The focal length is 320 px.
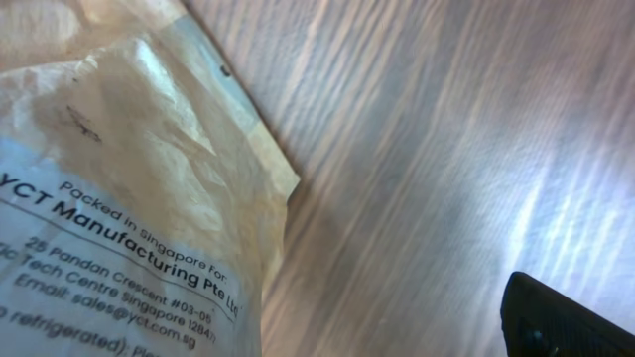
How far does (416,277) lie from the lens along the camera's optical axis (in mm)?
209

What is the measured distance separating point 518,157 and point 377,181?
85 mm

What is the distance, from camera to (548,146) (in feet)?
0.625

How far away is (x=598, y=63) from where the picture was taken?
18.2 centimetres

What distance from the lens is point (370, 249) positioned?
210 mm

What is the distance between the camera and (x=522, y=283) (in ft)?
0.284

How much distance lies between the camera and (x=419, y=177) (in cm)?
20.1

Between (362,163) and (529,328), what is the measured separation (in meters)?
0.134

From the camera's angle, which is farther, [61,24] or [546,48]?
[61,24]

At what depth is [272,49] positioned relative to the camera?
201 millimetres

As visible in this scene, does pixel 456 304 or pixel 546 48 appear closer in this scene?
pixel 546 48

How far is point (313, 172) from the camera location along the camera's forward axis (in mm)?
208

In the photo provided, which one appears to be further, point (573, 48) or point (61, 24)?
point (61, 24)

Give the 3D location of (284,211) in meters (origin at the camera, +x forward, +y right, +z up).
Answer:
(0.211, -0.022, -0.021)

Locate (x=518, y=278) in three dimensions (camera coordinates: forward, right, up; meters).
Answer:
(0.088, 0.055, -0.027)

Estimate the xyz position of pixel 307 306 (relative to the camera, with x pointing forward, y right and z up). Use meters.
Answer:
(0.220, -0.008, -0.087)

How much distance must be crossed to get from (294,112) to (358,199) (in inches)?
2.72

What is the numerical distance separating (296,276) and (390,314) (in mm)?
68

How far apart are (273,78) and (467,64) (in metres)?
0.118

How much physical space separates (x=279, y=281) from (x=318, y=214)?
2.15 inches

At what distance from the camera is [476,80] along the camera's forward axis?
19.0cm
